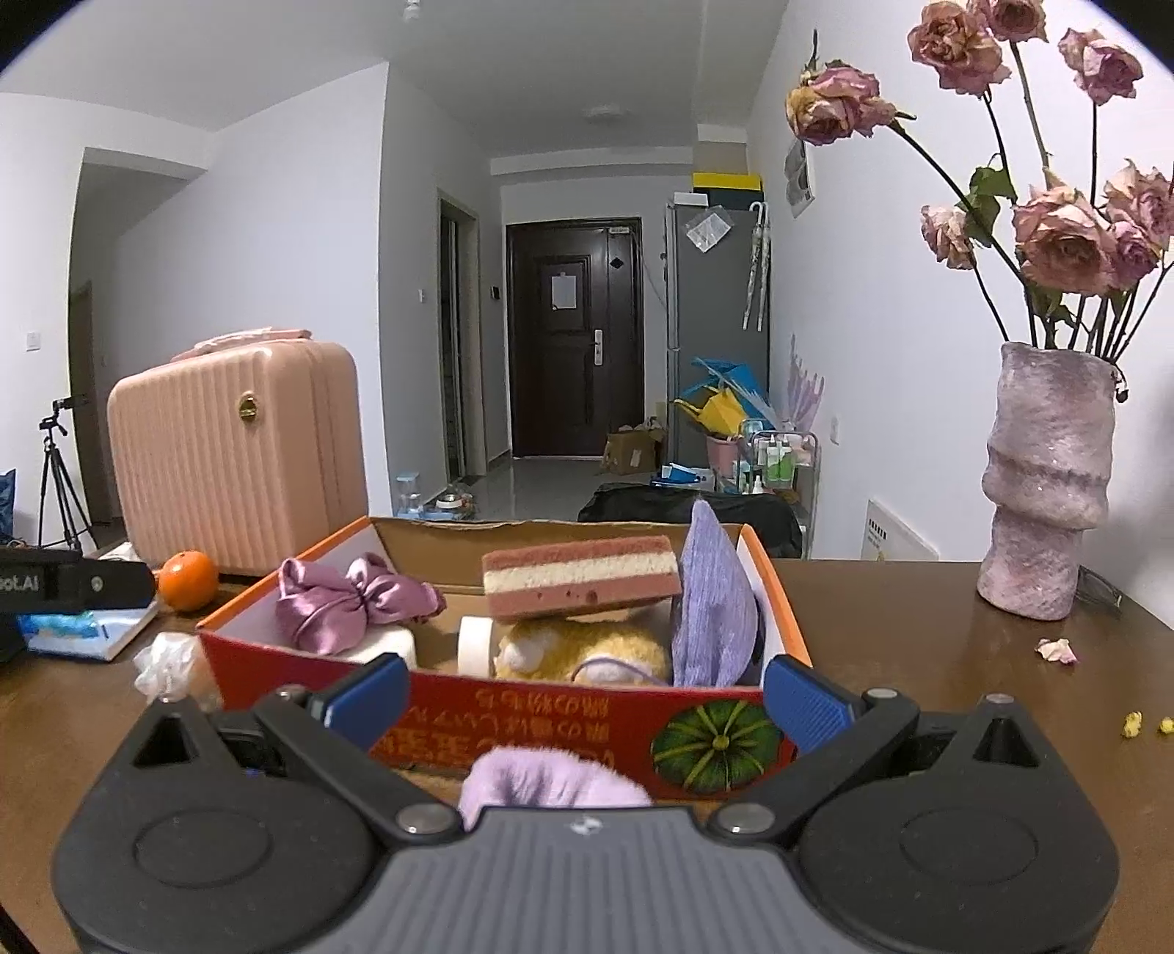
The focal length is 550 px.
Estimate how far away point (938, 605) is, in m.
0.416
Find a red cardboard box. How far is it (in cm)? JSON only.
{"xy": [687, 743], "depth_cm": 22.4}
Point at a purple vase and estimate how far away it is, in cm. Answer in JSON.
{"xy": [1049, 445], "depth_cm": 32.5}
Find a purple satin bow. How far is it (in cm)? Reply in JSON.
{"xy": [328, 610], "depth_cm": 30.8}
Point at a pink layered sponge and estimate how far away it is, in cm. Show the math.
Pixel: (629, 571)
Endpoints: (484, 587), (677, 567)
Size in the image = sqrt((677 - 484)^2 + (587 - 567)^2) = 194 px
Real size ≈ 9.8 cm
Distance from the camera = focal length * real size / size in the image = 550 * 9.8 / 194 = 27.8 cm
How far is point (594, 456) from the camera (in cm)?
483.8
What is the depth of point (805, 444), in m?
1.808
